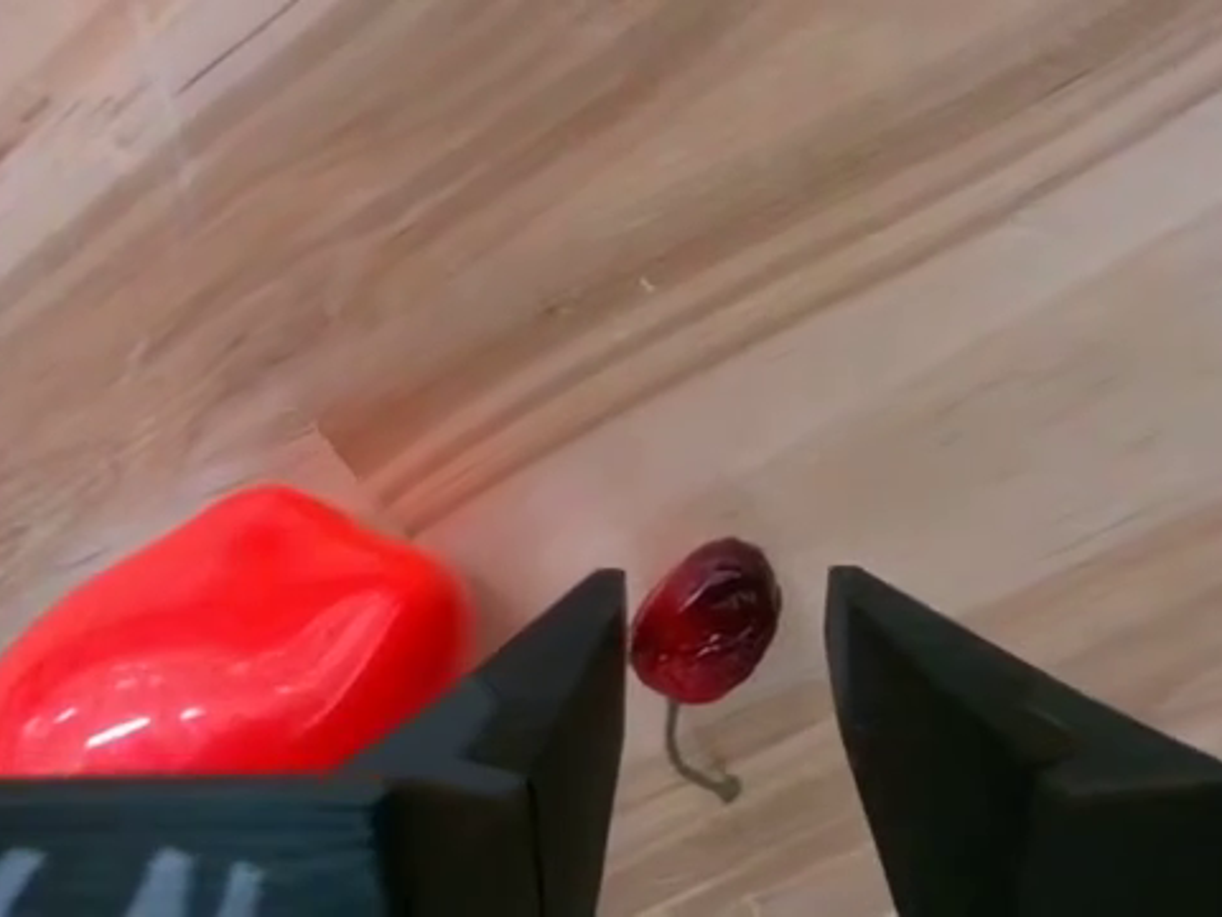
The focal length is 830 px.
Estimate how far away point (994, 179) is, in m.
0.10
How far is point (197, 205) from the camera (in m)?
0.11
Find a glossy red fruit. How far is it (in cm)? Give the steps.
Position in the image: (709, 612)
Opposite edges: (649, 684), (767, 565)
Size in the image = √((767 - 649)² + (684 - 565)²) = 168 px
Real size ≈ 2.4 cm
Depth = focal length × real size / size in the image = 830 × 2.4 / 168 = 11.9 cm
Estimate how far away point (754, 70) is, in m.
0.10
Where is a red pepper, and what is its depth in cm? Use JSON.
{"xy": [245, 650], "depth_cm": 8.7}
